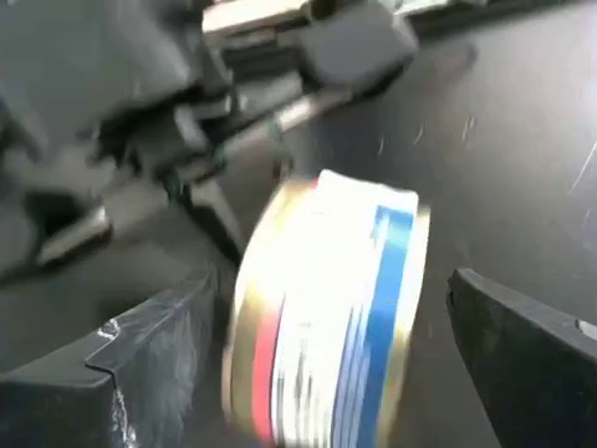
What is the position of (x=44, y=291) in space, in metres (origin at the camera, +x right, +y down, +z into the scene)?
(-0.135, 0.036, 0.214)

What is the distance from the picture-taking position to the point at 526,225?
19.2 centimetres

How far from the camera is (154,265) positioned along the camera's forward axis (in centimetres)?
21.3

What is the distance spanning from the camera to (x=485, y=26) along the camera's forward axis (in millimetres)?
338

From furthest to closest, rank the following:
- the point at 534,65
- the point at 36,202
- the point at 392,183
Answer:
the point at 534,65 → the point at 392,183 → the point at 36,202

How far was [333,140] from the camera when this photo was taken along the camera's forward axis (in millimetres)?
263

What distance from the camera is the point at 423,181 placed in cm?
22.4

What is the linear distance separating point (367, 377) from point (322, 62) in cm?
9.6

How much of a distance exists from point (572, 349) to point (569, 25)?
351 millimetres

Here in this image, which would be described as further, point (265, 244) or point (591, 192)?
point (591, 192)

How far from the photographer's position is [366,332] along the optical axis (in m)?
0.094

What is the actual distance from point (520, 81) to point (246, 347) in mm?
273

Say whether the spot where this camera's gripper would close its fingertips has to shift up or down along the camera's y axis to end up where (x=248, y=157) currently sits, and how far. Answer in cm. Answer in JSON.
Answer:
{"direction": "up", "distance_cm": 4.1}

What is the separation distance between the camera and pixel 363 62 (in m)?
0.131

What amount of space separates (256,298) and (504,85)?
258 millimetres

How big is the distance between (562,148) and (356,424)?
0.675 feet

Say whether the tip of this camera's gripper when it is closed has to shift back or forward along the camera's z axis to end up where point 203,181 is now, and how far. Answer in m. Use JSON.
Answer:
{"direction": "forward", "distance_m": 0.035}

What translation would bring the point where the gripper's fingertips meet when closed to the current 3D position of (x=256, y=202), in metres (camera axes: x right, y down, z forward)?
(-0.027, -0.026, 0.044)

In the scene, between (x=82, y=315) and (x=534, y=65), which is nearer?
(x=82, y=315)

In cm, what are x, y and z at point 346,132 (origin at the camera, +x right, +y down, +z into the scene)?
(3.2, -6.0, 26.6)

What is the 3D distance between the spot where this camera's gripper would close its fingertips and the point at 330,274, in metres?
0.013

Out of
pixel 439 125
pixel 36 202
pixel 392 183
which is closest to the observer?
pixel 36 202

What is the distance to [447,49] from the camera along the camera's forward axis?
322 millimetres

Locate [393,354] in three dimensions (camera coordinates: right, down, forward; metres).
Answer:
(0.022, 0.030, 0.094)

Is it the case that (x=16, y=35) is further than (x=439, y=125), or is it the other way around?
(x=439, y=125)

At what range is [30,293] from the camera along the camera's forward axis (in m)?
0.215

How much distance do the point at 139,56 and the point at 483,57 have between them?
0.287m
